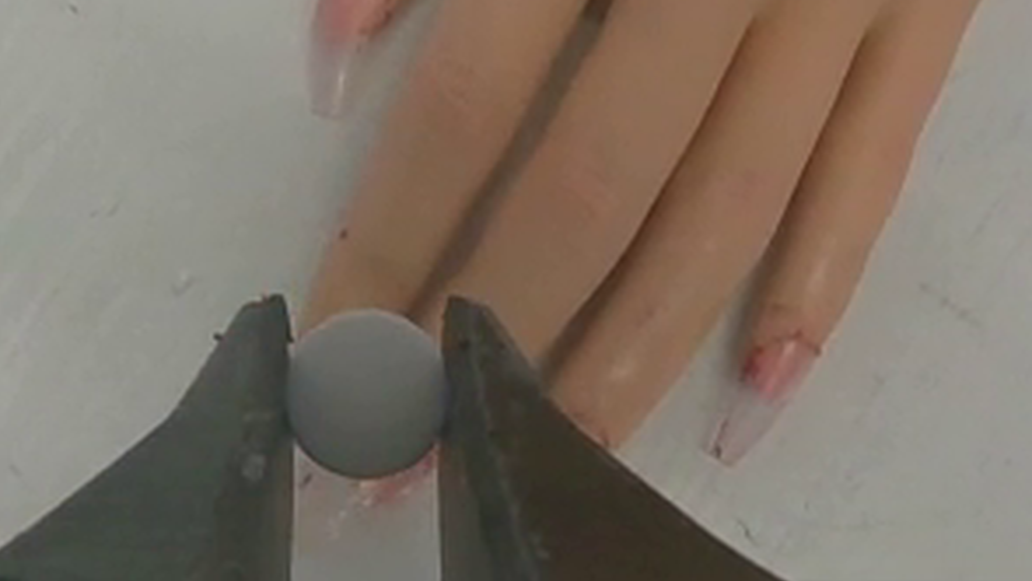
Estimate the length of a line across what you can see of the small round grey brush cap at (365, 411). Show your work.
Actual span ≈ 1.6 cm
Edge pixels: (365, 309), (365, 481)
Apparent span = 481 - 309 = 172 px
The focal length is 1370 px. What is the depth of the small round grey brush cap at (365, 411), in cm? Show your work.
Distance from the camera = focal length * actual span / apparent span = 1370 * 1.6 / 172 = 12.7 cm
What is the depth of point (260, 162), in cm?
19.8
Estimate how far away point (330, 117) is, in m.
0.199
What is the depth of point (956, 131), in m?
0.197
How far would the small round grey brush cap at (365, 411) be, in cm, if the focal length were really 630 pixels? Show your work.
Distance from the camera = focal length * actual span / apparent span = 630 * 1.6 / 172 = 5.9 cm
